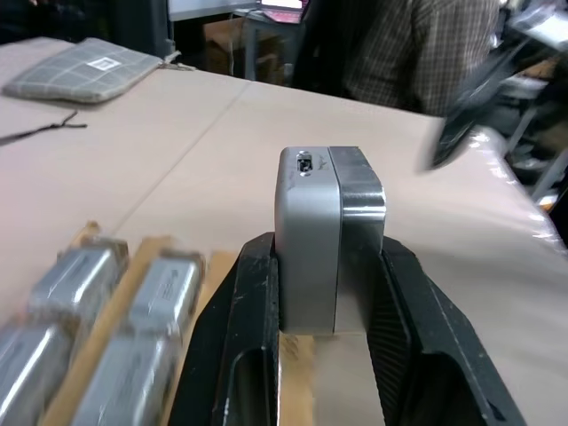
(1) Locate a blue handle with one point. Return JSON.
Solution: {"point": null}
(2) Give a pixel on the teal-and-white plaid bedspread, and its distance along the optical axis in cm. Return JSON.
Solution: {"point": null, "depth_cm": null}
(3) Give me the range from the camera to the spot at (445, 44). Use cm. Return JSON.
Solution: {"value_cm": 76.7}
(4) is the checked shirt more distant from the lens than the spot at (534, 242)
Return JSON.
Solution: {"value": true}
